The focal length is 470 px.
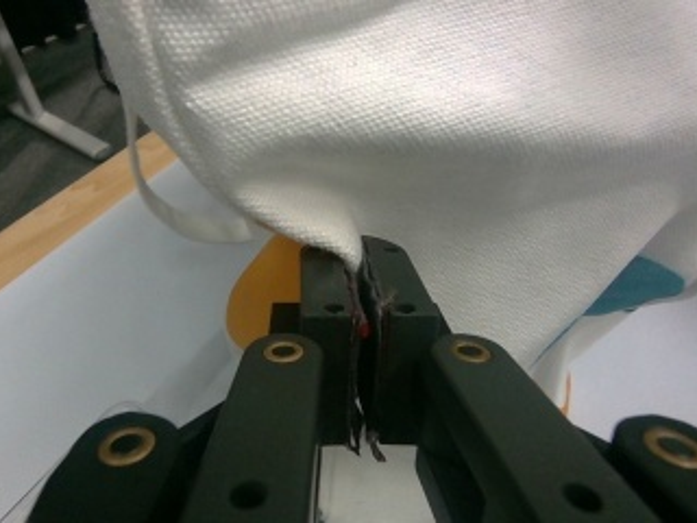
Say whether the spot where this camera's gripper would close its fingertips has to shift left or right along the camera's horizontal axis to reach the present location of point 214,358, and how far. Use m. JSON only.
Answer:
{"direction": "left", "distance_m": 0.085}

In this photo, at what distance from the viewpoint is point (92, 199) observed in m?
0.416

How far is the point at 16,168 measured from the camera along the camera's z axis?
136.6 centimetres

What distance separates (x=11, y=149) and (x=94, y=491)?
5.856ft

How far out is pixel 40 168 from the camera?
4.506 ft

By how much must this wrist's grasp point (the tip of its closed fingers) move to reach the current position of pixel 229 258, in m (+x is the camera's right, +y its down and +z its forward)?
(-0.089, -0.010, 0.239)

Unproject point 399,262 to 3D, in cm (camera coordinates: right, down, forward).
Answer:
(1.0, 0.0, 9.9)

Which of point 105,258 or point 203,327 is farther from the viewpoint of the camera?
point 105,258

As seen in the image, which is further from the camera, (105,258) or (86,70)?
(86,70)

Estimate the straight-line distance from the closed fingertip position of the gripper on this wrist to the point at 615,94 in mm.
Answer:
80

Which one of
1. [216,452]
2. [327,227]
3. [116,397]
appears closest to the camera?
[216,452]

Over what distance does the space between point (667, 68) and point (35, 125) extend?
180.9 cm

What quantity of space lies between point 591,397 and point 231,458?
296mm

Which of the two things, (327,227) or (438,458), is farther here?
(327,227)

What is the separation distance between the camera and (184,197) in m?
0.399

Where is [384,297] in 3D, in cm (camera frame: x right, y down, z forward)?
(0.6, 0.6, 8.5)

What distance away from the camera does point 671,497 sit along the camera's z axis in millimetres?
54

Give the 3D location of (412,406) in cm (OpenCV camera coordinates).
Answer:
(1.1, 2.5, 8.4)

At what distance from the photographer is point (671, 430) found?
0.063 metres

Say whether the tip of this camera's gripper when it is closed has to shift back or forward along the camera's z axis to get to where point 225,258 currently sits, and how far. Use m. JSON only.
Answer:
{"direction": "forward", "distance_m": 0.239}

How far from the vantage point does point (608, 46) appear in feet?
0.368

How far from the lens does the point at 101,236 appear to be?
1.179 feet

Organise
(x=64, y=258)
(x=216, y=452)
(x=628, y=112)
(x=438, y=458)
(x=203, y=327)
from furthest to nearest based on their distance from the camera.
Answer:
(x=64, y=258)
(x=203, y=327)
(x=628, y=112)
(x=438, y=458)
(x=216, y=452)

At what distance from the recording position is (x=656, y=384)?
304mm

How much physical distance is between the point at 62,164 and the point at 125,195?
121.5cm

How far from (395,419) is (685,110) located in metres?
0.108

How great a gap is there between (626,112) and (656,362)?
0.242 m
